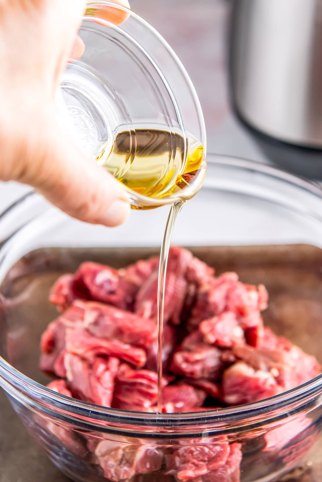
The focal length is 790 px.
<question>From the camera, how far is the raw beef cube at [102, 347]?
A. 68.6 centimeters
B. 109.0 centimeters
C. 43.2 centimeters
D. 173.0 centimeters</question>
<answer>C. 43.2 centimeters</answer>
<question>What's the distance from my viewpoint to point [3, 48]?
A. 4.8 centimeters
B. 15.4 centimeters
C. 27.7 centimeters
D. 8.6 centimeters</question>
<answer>C. 27.7 centimeters</answer>
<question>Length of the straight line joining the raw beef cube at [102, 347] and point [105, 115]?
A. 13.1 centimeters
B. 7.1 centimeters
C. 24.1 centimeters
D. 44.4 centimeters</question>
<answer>A. 13.1 centimeters</answer>
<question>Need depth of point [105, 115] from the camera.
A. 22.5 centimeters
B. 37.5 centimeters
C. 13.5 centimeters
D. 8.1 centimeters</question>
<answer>B. 37.5 centimeters</answer>
